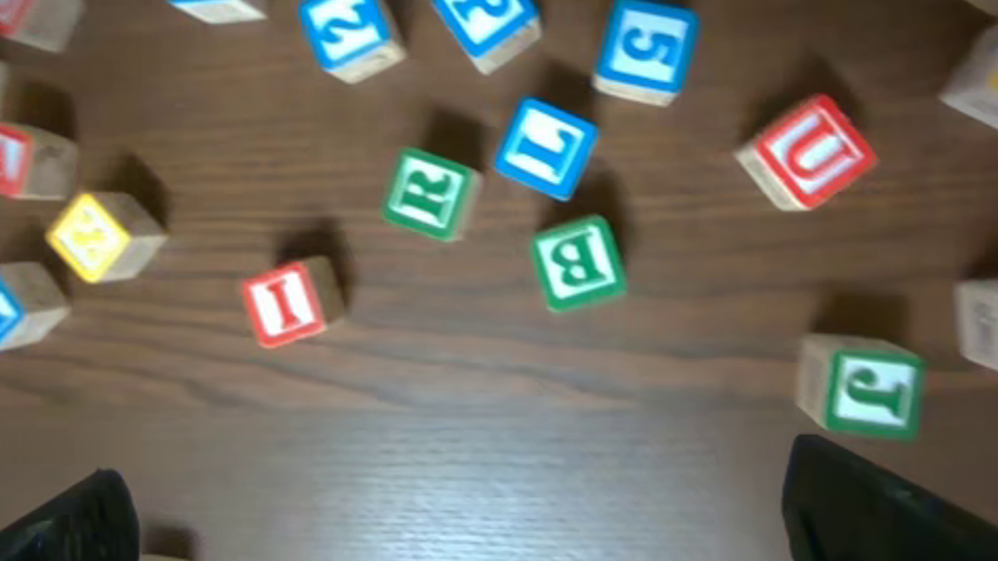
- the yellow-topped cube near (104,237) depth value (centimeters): 30
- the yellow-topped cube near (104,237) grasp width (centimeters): 4
